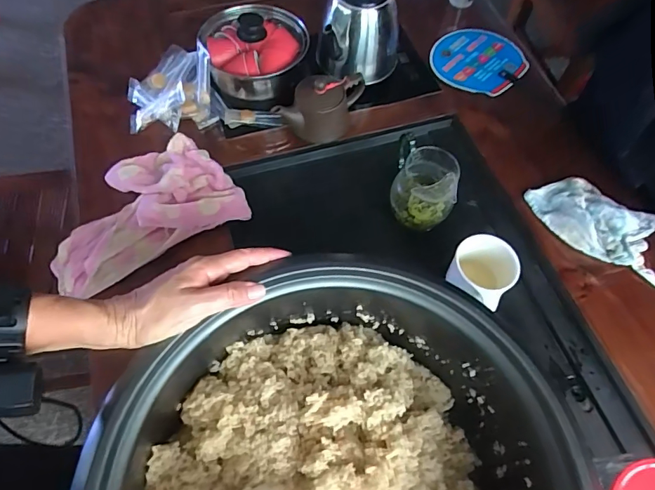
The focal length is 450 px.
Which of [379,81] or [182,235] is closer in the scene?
[182,235]

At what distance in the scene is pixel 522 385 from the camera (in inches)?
14.85

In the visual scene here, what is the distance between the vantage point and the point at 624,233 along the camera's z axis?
1.882ft

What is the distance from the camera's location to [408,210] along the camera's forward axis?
571 millimetres

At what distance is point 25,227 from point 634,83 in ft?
3.698

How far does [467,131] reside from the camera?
0.679 metres

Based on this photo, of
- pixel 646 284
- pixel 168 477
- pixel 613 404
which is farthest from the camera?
pixel 646 284

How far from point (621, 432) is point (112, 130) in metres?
0.781

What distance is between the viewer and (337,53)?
2.151 ft

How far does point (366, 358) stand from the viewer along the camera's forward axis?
1.460ft

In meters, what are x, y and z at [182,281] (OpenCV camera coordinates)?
(-0.117, 0.030, 0.360)

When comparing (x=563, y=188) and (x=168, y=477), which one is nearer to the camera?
(x=168, y=477)

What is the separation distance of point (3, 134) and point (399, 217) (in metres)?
1.591

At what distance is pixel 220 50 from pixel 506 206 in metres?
0.476

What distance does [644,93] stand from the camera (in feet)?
1.590

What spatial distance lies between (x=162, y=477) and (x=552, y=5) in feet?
4.915

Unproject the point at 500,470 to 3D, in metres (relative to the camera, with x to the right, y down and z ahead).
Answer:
(0.165, 0.216, 0.423)

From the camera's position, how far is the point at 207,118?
2.219ft

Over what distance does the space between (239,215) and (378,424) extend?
0.329 metres

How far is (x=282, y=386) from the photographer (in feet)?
1.384

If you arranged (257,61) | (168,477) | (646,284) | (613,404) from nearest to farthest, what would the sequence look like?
1. (168,477)
2. (613,404)
3. (646,284)
4. (257,61)

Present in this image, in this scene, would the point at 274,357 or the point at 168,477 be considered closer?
the point at 168,477

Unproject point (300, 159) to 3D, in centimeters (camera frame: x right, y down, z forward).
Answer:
(-4.0, -12.9, 66.7)
